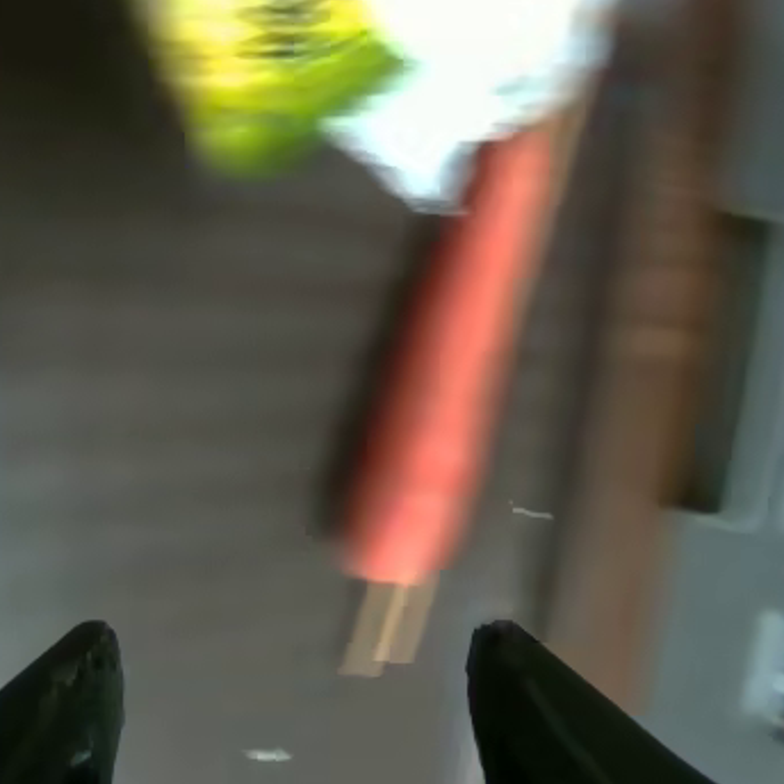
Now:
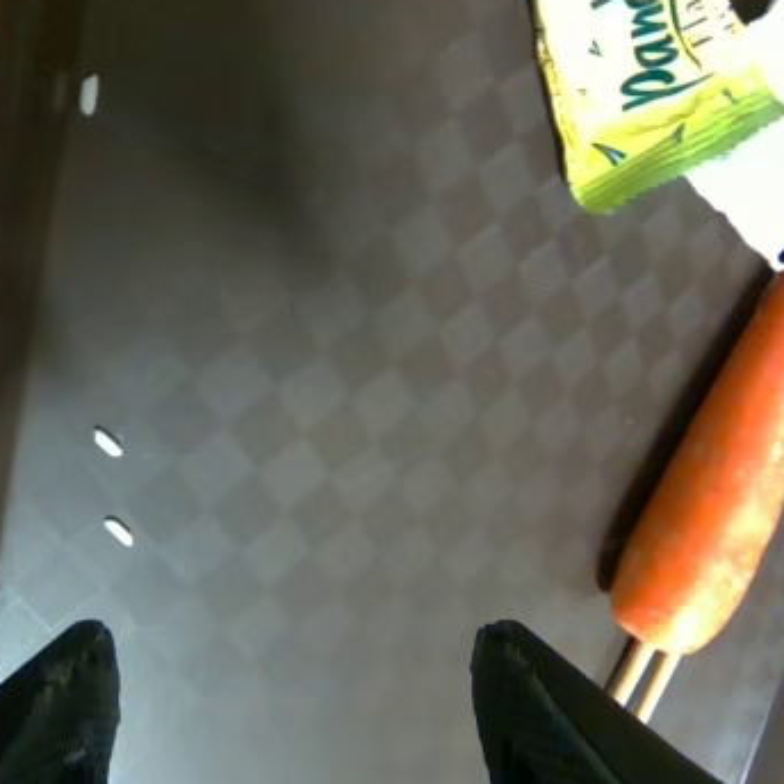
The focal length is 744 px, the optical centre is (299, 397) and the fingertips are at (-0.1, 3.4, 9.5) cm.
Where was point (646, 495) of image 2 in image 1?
[364, 453]
